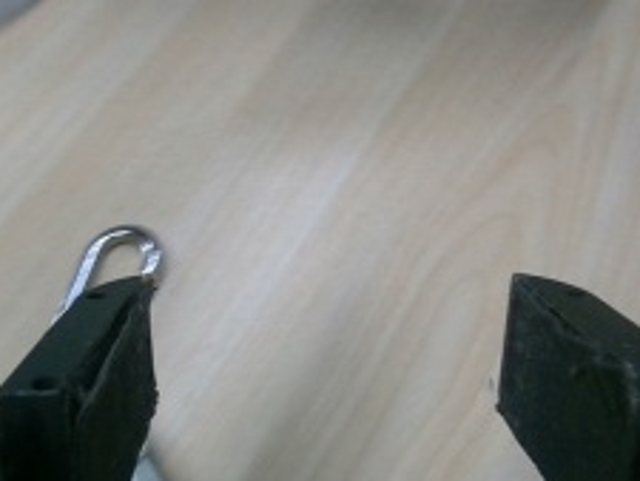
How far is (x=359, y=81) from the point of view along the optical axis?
0.686 feet

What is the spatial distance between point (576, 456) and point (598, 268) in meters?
0.11

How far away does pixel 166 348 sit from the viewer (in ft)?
0.54

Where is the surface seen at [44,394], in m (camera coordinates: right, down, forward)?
(-0.030, 0.017, 0.065)

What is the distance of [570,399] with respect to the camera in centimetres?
8.3

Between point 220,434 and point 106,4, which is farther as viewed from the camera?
point 106,4

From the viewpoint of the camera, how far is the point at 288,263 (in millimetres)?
178

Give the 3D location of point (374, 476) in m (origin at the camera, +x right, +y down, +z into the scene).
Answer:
(0.013, 0.059, 0.152)

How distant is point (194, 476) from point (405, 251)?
3.33 inches

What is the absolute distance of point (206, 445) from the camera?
0.15 meters

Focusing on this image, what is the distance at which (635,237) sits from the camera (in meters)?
0.18

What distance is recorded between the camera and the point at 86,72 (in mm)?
208

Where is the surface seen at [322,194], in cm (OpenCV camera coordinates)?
(0.0, -1.4, 18.9)

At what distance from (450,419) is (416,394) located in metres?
0.01

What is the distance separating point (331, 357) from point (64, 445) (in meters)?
0.10

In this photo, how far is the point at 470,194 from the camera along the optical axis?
19.0 centimetres

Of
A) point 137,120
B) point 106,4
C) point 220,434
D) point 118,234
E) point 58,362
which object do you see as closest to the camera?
point 58,362

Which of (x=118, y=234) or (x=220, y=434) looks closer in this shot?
(x=220, y=434)

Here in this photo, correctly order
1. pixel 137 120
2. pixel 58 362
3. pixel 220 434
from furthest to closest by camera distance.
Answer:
pixel 137 120, pixel 220 434, pixel 58 362

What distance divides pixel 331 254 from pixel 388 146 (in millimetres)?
42

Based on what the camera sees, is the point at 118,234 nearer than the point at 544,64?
Yes

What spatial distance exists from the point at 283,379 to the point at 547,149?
0.360 ft

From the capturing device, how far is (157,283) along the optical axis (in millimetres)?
173
